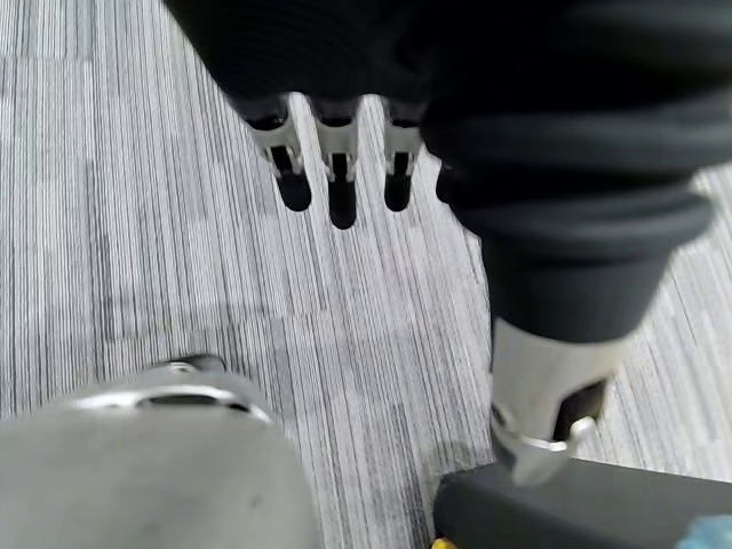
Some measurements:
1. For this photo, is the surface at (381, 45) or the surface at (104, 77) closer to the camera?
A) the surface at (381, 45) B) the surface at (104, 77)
A
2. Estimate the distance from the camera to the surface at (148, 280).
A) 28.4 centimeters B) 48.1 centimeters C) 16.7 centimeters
B
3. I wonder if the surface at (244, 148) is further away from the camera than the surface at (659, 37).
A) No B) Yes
B
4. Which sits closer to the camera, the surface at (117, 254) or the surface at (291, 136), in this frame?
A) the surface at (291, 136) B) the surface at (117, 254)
A
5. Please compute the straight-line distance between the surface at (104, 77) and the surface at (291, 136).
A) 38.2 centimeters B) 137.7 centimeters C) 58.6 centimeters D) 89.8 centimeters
C
